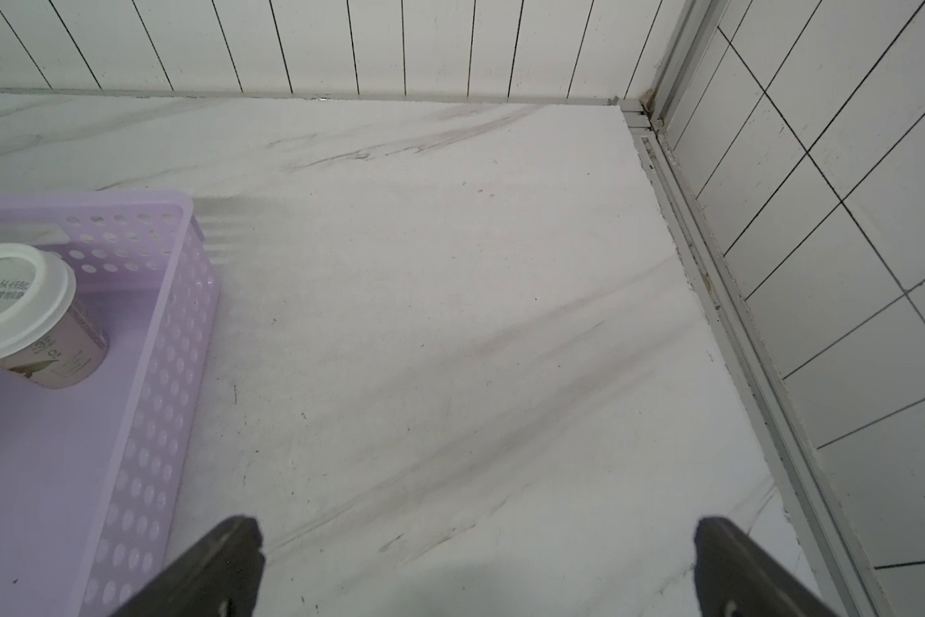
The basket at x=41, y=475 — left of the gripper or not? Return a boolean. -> True
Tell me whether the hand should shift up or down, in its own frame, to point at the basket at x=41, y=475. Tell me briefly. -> Shift down.
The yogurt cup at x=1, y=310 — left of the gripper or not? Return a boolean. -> True
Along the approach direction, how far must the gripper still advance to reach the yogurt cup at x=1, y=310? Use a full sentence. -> Looking down the gripper's axis, the fingertips are behind the yogurt cup at x=1, y=310 by 16.7 centimetres.
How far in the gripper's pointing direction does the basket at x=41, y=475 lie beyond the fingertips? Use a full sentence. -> To be level with the basket at x=41, y=475, the gripper must still advance 13.5 centimetres.
